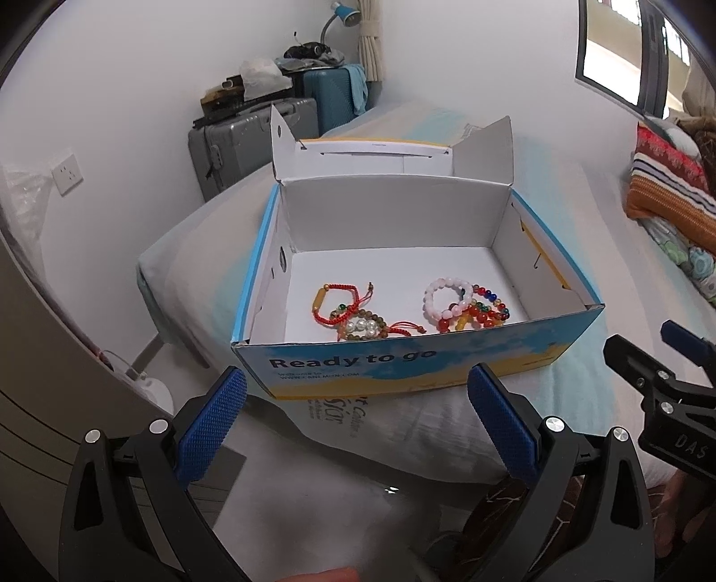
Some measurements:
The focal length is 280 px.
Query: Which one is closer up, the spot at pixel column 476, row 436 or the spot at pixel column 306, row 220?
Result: The spot at pixel column 476, row 436
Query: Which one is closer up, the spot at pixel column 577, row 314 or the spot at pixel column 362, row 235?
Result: The spot at pixel column 577, row 314
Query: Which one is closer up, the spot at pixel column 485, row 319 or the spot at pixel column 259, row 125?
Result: The spot at pixel column 485, row 319
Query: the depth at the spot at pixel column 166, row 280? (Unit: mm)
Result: 410 mm
